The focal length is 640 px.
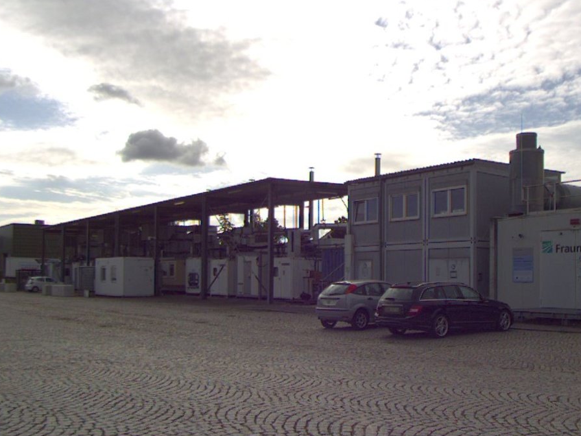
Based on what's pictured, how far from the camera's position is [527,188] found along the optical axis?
2279 centimetres

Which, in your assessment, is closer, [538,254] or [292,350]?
[292,350]

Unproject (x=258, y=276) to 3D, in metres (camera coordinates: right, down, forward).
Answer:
(-2.04, 3.62, 41.00)

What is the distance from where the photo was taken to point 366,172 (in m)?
28.9

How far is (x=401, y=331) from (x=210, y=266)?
3020 centimetres

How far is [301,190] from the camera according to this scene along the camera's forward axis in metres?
40.2

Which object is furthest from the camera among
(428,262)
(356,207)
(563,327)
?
(356,207)

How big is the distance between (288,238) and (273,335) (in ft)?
74.3

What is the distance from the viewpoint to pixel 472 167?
24.4 metres

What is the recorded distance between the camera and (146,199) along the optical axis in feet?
166

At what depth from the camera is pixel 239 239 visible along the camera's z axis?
1879 inches

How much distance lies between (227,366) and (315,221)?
97.3 feet

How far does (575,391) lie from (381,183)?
21.0 m

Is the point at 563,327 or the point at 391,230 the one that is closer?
the point at 563,327

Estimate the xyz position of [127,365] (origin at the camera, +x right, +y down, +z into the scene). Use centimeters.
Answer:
(-243, 212, 951)

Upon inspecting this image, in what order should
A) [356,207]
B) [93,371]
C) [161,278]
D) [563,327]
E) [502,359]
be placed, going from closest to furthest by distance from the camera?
[93,371], [502,359], [563,327], [356,207], [161,278]

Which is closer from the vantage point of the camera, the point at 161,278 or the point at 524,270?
the point at 524,270

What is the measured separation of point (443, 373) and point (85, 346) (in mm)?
7119

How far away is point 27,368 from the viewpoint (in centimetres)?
920

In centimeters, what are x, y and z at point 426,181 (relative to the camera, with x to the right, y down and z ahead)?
(557, -141, 2613)

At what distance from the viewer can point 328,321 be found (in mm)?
20502

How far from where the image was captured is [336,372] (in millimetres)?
8921

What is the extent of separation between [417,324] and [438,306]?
89cm
